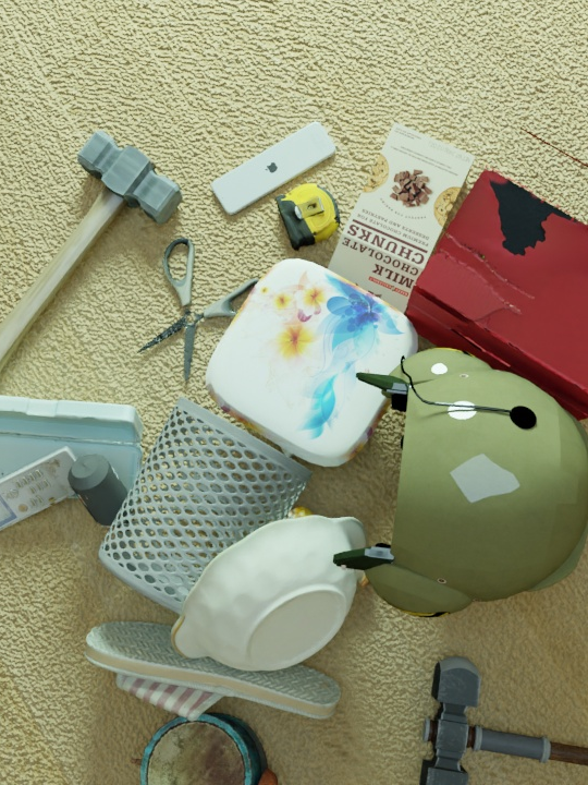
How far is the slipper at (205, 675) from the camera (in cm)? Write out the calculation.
Opposite edges: (86, 636), (341, 696)
Actual size parallel to the image plane ≈ 26.5 cm
Apparent size = √((341 − 86)² + (696 − 636)²) = 262 px
Focal length ≈ 1000 px
Depth = focal length × actual size / apparent size = 1000 × 26.5 / 262 = 101.1 cm
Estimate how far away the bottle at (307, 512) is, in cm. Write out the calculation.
Opposite edges: (293, 506), (368, 581)
Actual size parallel to the image plane ≈ 11.1 cm
Apparent size = √((368 − 293)² + (581 − 506)²) = 106 px
Depth = focal length × actual size / apparent size = 1000 × 11.1 / 106 = 104.7 cm
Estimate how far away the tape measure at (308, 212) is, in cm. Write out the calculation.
Opposite edges: (301, 184), (321, 241)
Actual size parallel to the image plane ≈ 6.7 cm
Apparent size = √((321 − 301)² + (241 − 184)²) = 60 px
Depth = focal length × actual size / apparent size = 1000 × 6.7 / 60 = 111.7 cm
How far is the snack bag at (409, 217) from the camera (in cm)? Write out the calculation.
Opposite edges: (437, 139), (365, 289)
Actual size parallel to the image plane ≈ 18.2 cm
Apparent size = √((437 − 365)² + (289 − 139)²) = 166 px
Depth = focal length × actual size / apparent size = 1000 × 18.2 / 166 = 109.6 cm
